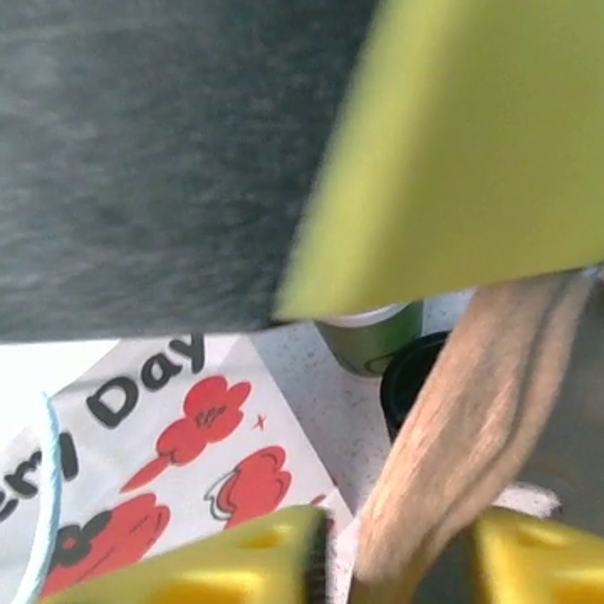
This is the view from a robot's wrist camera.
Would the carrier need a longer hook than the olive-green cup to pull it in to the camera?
no
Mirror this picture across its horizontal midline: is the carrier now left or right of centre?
right
